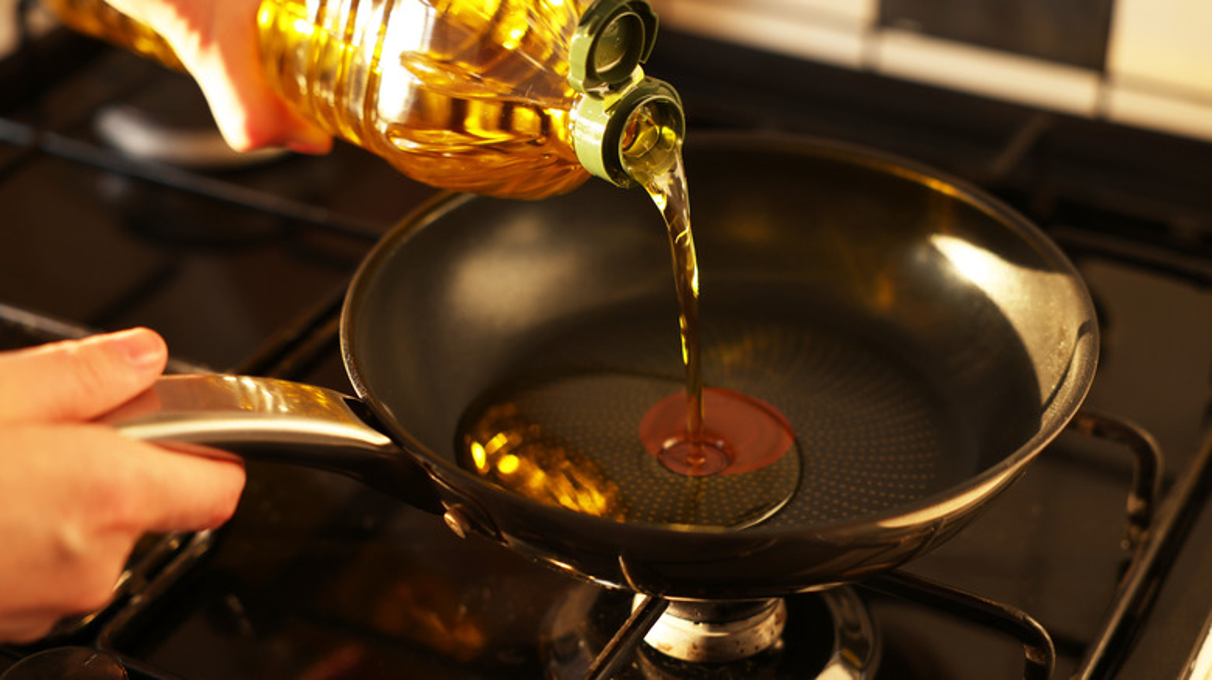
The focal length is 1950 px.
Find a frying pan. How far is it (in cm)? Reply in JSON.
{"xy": [787, 328], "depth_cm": 72.2}
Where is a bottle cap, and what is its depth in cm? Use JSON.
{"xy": [628, 131], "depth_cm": 61.5}
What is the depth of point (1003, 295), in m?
0.668
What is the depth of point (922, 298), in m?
0.704
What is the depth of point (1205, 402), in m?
0.716
